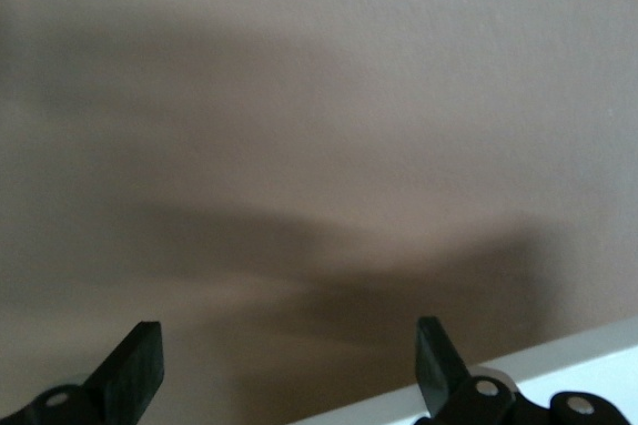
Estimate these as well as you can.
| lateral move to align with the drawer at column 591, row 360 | Right by 9.5 cm |
